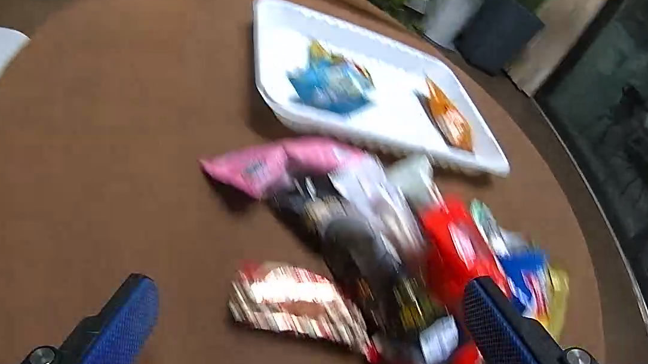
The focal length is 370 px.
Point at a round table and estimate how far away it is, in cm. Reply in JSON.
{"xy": [94, 162], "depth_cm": 23.9}
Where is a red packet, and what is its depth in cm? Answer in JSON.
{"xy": [451, 250], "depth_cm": 22.9}
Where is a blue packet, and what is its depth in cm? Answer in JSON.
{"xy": [330, 84], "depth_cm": 33.9}
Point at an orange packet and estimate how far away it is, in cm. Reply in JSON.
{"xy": [450, 116], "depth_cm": 43.0}
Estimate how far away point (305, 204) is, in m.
0.272
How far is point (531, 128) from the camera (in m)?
2.170
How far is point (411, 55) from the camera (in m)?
0.496
